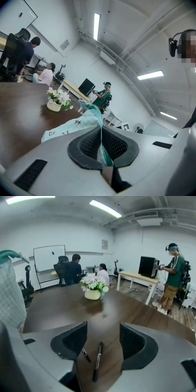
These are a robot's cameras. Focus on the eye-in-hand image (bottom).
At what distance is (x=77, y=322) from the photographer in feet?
1.06

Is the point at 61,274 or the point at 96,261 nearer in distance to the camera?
the point at 61,274

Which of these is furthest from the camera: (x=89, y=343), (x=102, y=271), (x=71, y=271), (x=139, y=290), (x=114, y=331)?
(x=139, y=290)

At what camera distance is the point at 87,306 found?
43.0 cm

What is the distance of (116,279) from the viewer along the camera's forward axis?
3.48m

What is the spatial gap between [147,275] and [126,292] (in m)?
0.99

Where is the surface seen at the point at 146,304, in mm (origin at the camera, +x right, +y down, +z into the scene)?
(369, 86, 413)

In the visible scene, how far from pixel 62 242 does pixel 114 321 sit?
3.21 m

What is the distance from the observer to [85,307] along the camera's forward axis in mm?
422

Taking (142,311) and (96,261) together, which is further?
(96,261)

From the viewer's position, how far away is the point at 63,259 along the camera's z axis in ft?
4.29

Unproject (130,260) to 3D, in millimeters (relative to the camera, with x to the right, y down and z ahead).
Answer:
(1655, -1750, 2819)

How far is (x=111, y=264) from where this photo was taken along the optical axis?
3.88 meters

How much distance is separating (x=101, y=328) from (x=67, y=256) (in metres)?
3.08

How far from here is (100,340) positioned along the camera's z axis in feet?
0.78

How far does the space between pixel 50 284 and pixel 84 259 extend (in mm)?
2011

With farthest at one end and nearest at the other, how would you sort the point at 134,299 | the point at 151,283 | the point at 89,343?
the point at 151,283 → the point at 134,299 → the point at 89,343

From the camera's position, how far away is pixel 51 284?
259.9 centimetres

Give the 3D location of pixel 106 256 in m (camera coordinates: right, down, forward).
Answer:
(0.492, -2.246, 3.460)

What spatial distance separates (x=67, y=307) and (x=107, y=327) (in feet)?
0.98

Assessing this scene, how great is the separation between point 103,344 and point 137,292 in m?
2.37

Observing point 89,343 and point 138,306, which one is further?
point 138,306

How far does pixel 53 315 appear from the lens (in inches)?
14.11
